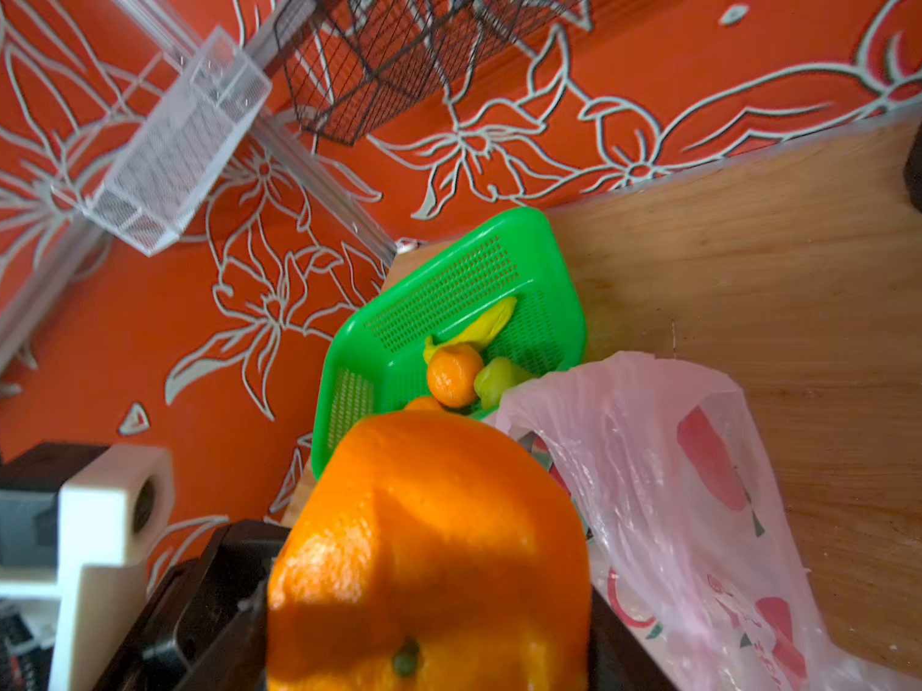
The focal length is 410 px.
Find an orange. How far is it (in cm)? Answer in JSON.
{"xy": [429, 581], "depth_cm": 7.5}
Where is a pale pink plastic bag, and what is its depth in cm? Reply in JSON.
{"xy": [644, 427], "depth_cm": 17.3}
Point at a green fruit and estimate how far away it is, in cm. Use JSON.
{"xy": [502, 373], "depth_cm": 44.1}
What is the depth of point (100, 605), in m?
0.147
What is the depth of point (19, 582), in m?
0.130
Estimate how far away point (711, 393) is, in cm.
17.2
